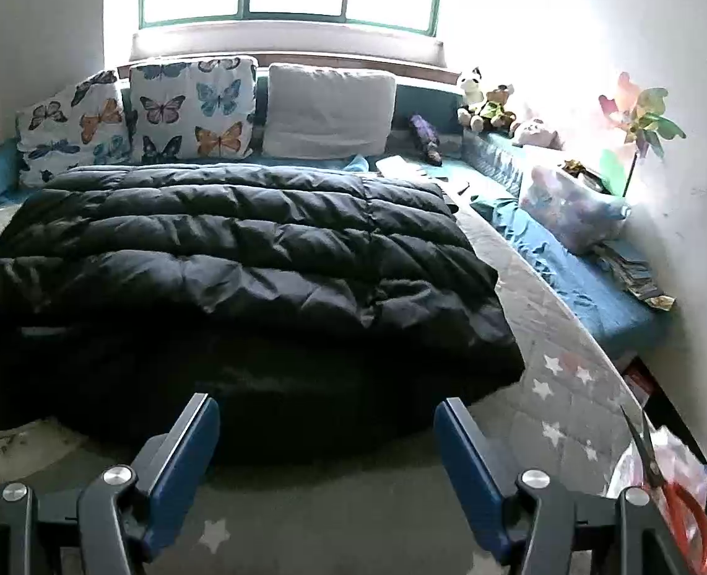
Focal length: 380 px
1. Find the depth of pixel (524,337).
13.4 inches
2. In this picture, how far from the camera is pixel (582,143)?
55.4 inches
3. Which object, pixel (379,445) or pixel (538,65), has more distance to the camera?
pixel (538,65)
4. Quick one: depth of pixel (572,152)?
58.3 inches
